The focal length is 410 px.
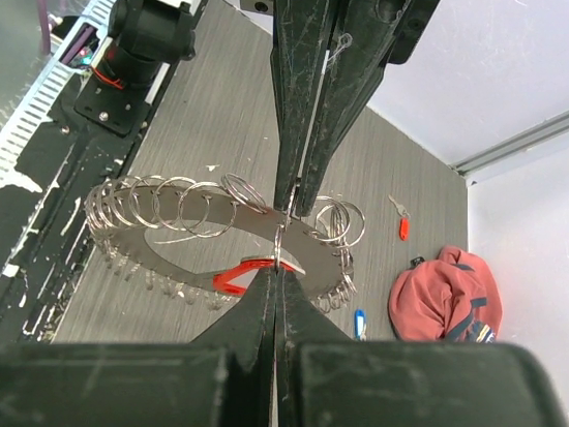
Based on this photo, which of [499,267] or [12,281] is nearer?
[12,281]

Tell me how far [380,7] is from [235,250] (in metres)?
0.47

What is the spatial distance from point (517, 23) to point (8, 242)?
2.726 ft

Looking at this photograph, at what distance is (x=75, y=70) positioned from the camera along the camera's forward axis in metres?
0.52

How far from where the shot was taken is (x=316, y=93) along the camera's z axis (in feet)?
0.46

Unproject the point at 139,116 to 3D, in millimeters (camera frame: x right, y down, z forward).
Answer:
(-195, -130, 546)

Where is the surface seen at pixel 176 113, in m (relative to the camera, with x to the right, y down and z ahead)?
(-0.155, -0.143, 0.586)

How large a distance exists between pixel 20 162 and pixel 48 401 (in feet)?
1.65

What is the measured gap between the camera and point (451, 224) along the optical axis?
89.8cm

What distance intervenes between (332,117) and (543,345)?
76.6cm

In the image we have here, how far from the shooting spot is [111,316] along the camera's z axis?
0.45 metres

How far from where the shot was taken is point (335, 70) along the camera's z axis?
134 millimetres

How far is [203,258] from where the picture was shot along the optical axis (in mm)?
535

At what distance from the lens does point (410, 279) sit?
2.314 feet

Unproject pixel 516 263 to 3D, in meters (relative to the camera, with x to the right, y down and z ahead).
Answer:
(0.470, 0.101, 0.816)

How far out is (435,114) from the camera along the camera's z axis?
913mm

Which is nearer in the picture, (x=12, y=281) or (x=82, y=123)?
(x=12, y=281)

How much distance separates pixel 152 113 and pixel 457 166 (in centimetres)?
76.5

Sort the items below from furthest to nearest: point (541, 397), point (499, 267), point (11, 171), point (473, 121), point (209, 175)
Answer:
point (473, 121) > point (499, 267) > point (209, 175) > point (11, 171) > point (541, 397)

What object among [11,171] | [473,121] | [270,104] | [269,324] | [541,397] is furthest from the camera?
[473,121]

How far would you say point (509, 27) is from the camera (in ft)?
2.35

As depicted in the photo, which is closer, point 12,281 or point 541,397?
point 541,397

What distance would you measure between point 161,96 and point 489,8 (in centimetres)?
56.6
